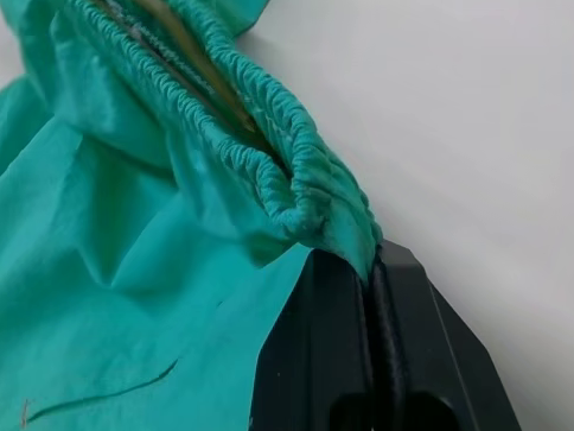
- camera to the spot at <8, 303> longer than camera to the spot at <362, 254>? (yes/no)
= Yes
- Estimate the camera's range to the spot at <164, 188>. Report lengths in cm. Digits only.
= 18.3
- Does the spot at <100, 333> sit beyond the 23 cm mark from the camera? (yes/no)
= No
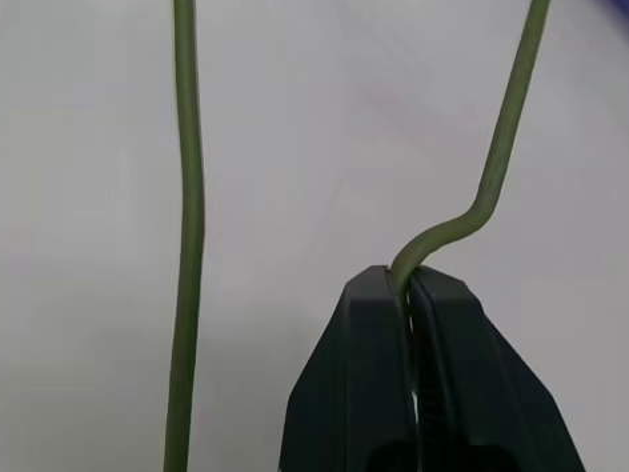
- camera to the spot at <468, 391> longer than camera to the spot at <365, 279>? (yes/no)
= No
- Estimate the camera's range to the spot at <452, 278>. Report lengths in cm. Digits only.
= 8.7
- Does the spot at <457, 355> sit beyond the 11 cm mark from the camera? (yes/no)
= No
